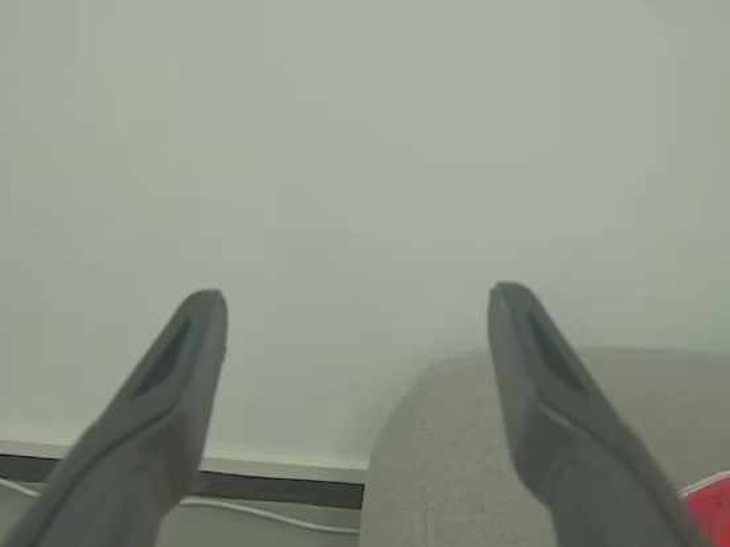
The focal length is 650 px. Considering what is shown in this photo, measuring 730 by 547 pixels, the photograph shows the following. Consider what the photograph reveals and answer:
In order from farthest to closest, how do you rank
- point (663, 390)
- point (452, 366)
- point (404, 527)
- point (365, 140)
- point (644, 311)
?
point (644, 311) > point (365, 140) > point (452, 366) > point (663, 390) > point (404, 527)

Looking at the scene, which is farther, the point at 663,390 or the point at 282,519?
the point at 282,519

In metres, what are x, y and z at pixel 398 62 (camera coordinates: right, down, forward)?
(0.027, -0.186, 0.562)

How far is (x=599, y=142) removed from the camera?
589 mm

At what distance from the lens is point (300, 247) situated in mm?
660

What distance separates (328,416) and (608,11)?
20.37 inches

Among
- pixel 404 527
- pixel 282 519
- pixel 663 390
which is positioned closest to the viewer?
pixel 404 527

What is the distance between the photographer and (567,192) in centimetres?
61.5

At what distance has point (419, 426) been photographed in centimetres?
47.7

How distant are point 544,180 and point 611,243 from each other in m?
0.098

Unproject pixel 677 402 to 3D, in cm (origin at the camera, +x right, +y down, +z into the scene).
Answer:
(21.1, 8.7, 45.0)

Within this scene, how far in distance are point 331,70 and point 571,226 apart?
27.4 cm

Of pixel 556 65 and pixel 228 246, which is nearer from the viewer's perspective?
pixel 556 65

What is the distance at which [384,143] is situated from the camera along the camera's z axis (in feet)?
1.967

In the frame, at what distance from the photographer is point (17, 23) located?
55.5 centimetres

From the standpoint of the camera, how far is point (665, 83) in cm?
56.0

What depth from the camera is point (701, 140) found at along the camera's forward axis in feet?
1.916

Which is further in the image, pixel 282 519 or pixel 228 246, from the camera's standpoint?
pixel 282 519

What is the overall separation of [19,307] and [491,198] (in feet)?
1.724

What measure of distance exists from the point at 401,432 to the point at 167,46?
38.6cm

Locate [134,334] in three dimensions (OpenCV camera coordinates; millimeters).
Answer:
(-262, 68, 724)

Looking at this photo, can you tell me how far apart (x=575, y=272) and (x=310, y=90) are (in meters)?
0.319

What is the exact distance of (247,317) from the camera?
2.311 ft
